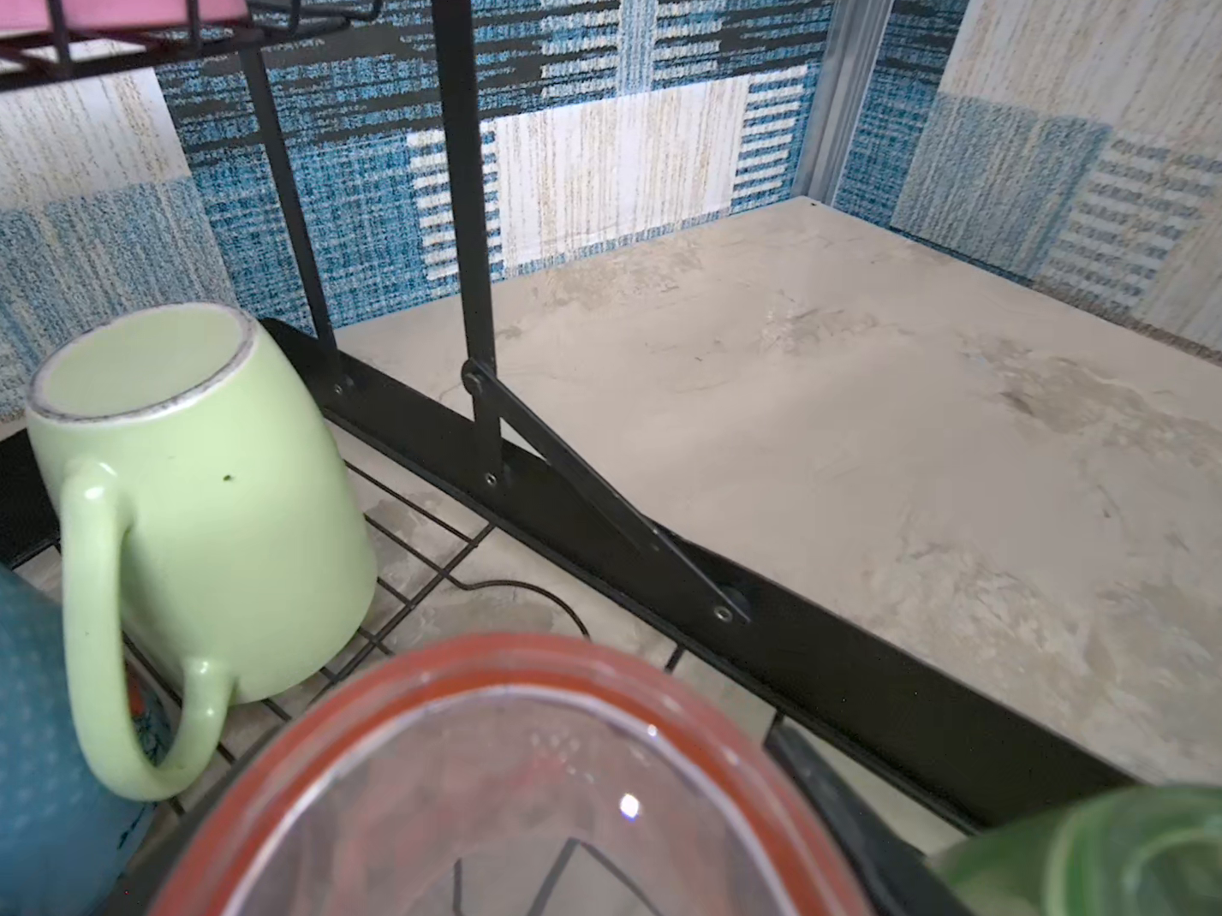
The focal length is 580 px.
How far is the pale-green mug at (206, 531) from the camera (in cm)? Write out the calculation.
True size ~ 11.4 cm
Edges: (171, 306), (234, 702)
Size in pixels = sqrt((234 - 171)**2 + (702 - 306)**2) = 401 px
Distance = focal length * true size / size in pixels = 580 * 11.4 / 401 = 16.5 cm
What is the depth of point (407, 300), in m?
0.462
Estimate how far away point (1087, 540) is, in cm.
26.4
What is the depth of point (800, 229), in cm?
51.6
